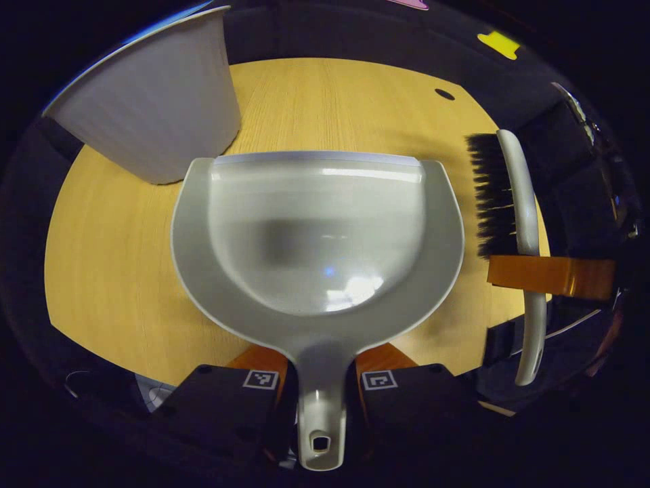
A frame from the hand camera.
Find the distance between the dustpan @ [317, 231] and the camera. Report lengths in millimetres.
128 millimetres
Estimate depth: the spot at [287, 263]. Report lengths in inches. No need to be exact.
5 inches
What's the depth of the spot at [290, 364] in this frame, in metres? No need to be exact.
0.08 metres
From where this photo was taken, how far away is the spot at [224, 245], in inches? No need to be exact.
5 inches
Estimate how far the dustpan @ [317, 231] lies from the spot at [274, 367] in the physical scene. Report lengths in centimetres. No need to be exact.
9 centimetres
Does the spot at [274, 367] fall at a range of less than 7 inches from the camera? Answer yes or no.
yes
